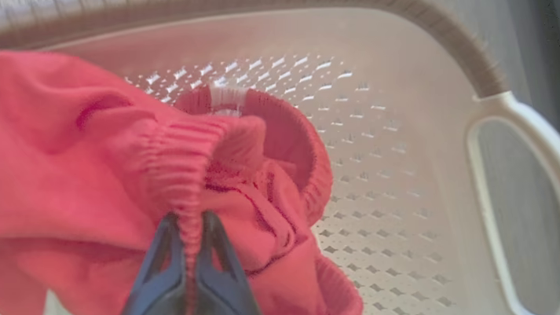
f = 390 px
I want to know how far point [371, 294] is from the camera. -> 24.9 cm
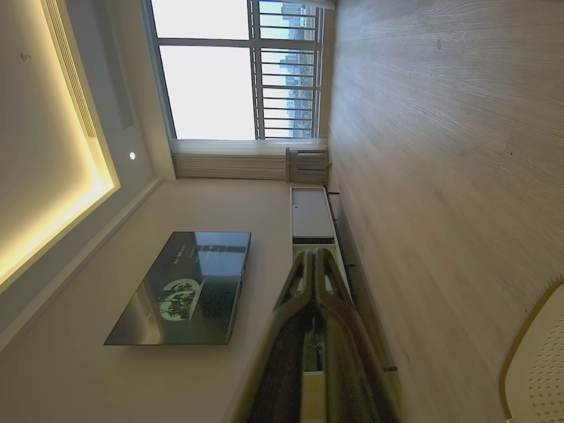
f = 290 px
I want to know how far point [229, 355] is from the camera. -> 185.5 cm
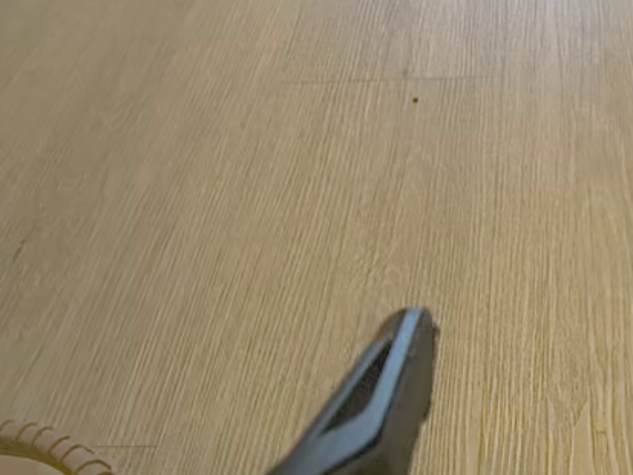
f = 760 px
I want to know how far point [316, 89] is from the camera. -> 65.2 cm
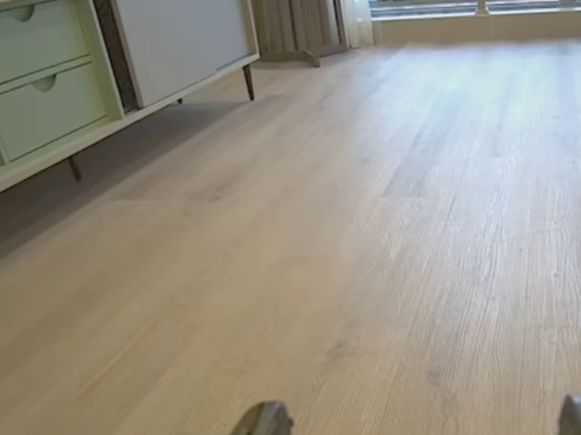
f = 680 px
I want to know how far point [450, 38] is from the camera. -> 379.5 cm
